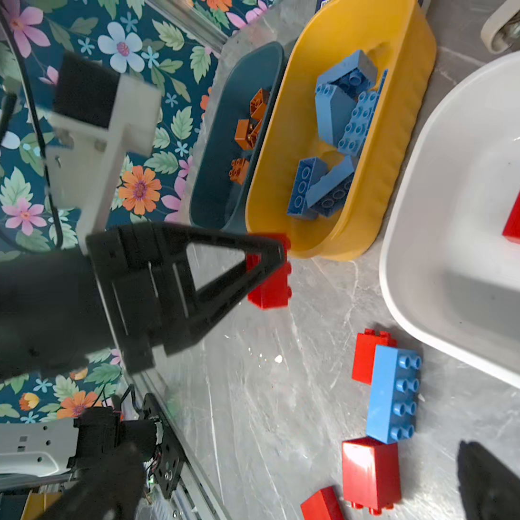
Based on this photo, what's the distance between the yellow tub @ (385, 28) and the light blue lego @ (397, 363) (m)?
Roughly 0.289 m.
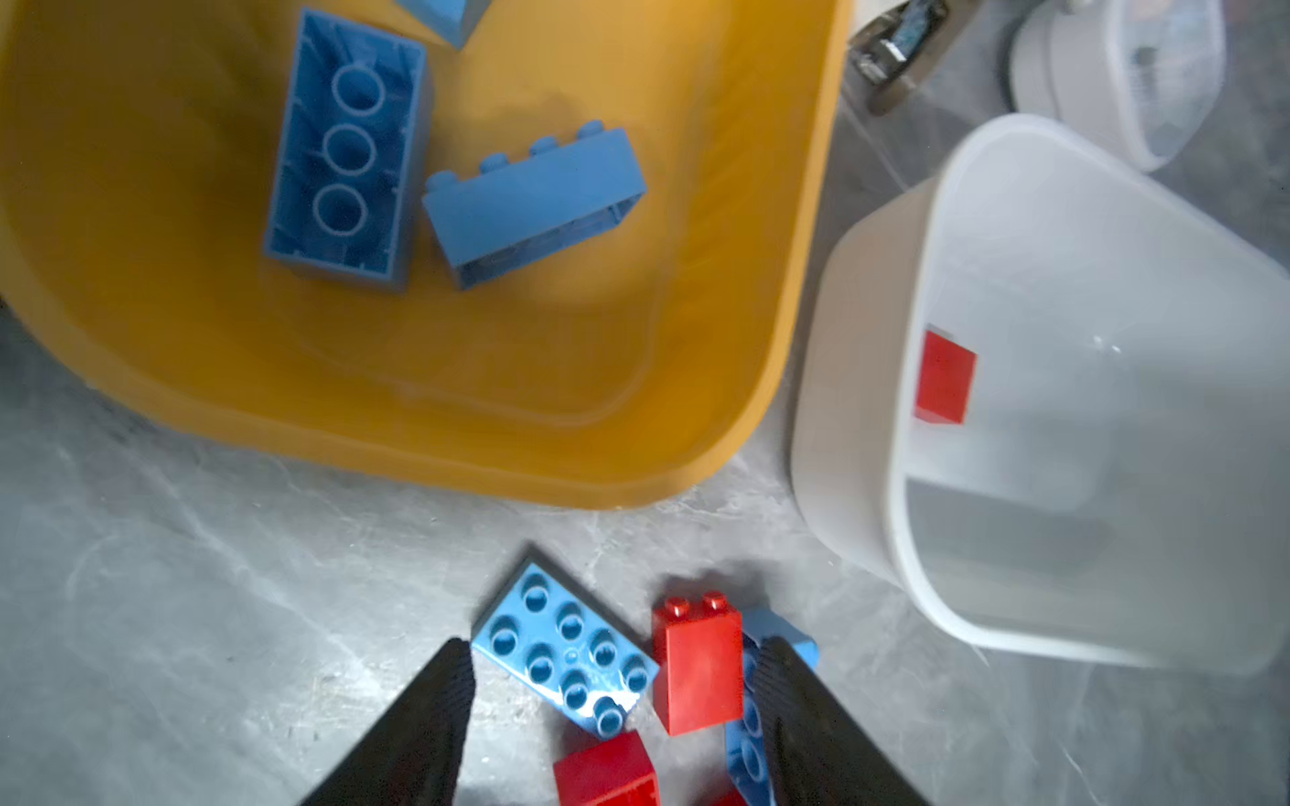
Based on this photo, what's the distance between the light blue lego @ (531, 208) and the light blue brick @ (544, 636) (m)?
Roughly 0.133 m.
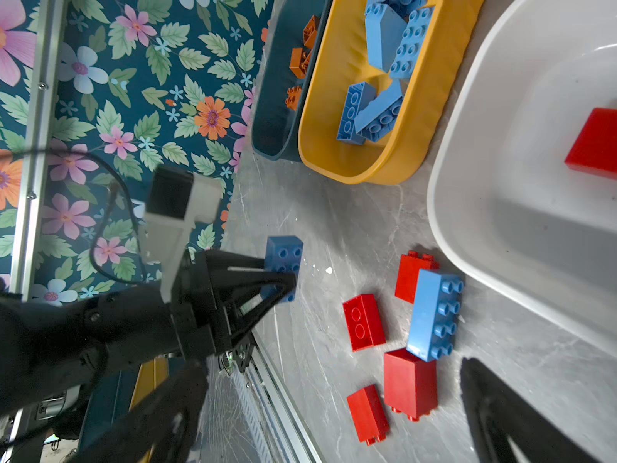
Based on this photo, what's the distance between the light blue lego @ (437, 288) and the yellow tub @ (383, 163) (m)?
Roughly 0.103 m.
